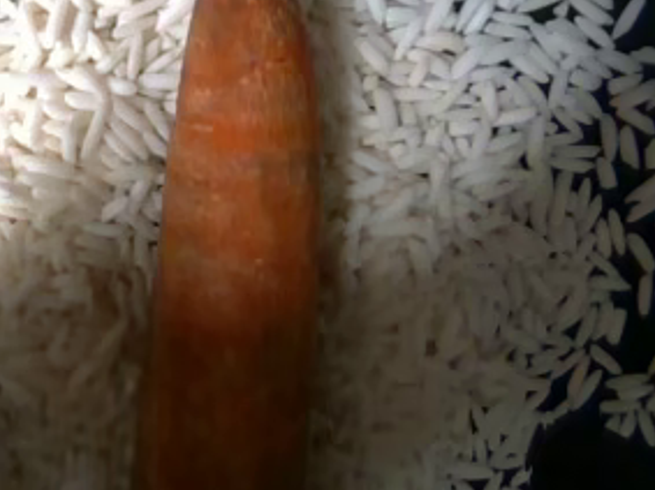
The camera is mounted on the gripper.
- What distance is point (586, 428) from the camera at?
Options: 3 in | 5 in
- 5 in
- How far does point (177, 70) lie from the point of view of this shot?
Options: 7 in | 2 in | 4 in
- 4 in
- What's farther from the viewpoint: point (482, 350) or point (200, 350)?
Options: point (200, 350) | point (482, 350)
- point (482, 350)
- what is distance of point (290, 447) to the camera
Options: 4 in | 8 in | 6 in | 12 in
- 4 in
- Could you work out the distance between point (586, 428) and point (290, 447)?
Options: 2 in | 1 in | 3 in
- 2 in
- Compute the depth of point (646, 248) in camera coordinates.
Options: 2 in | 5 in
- 5 in
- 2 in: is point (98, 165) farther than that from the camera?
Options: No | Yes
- Yes
